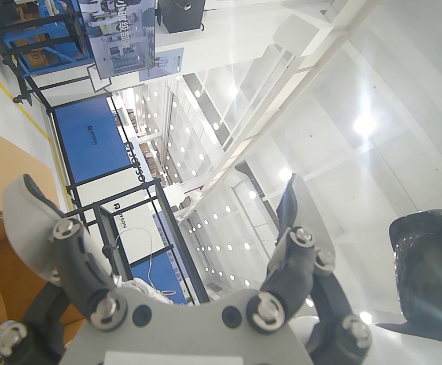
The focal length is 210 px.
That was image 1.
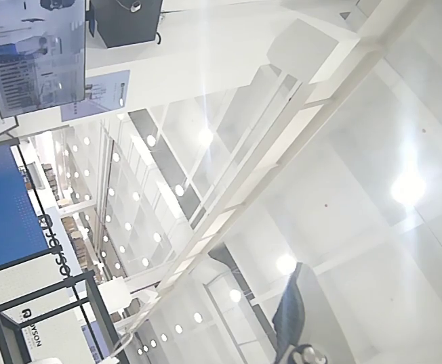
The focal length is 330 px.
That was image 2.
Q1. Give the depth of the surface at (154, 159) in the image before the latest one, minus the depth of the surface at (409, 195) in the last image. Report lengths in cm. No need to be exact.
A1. 101cm.

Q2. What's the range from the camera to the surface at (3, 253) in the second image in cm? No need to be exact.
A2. Approx. 284cm.

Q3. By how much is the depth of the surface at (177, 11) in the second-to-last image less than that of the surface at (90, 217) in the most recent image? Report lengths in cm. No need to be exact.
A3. 295cm.

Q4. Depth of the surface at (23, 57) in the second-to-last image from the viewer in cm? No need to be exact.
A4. Approx. 216cm.

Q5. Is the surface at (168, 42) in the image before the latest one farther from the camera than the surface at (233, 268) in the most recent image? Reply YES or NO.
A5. NO.

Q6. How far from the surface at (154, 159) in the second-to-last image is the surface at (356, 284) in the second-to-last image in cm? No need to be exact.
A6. Approx. 566cm.

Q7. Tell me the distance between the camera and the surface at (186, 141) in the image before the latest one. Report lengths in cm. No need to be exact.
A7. Approx. 628cm.

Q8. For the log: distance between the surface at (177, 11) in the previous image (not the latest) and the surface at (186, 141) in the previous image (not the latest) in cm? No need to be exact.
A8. Approx. 369cm.

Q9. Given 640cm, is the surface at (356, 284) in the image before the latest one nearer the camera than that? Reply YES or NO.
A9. YES.

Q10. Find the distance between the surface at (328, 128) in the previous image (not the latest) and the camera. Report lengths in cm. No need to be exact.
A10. Approx. 482cm.

